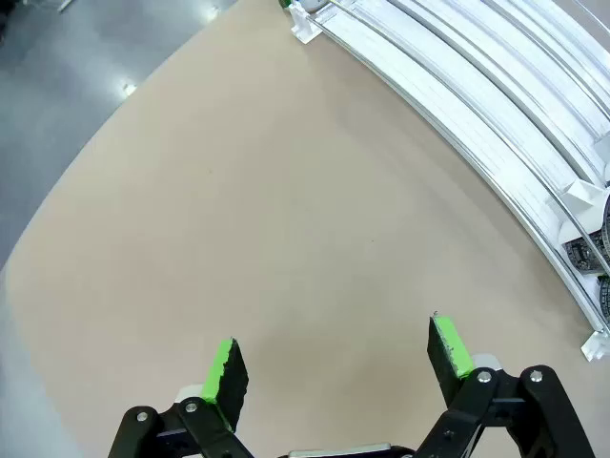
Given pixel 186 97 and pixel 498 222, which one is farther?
pixel 186 97

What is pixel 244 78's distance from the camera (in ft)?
0.916

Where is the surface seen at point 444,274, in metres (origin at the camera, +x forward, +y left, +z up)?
(0.230, -0.099, -0.029)

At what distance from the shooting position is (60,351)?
0.295 m

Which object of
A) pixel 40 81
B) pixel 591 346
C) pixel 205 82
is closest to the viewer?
pixel 591 346

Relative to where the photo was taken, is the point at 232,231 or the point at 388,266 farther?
the point at 232,231

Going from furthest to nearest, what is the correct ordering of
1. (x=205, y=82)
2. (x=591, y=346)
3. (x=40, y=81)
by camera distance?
(x=40, y=81) → (x=205, y=82) → (x=591, y=346)

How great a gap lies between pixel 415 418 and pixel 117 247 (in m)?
0.290

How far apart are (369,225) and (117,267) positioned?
0.738 feet

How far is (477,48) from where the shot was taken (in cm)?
23.6

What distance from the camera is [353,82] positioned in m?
0.259

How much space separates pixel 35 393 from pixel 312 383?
0.356 metres

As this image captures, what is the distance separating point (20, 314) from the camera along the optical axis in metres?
0.316

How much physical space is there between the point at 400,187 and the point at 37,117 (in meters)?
2.242

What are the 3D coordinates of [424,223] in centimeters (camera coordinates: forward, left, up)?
(23.6, -8.6, 0.7)

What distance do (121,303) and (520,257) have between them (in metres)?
0.334

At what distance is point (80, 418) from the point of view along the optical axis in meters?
0.282

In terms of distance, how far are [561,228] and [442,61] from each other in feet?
0.527

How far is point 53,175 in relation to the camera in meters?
1.441

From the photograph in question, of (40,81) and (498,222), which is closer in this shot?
(498,222)

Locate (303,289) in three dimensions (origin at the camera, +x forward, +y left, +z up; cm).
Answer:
(24.9, 0.1, -4.1)

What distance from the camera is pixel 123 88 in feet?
4.677

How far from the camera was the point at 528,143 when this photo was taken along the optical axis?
22.0 cm
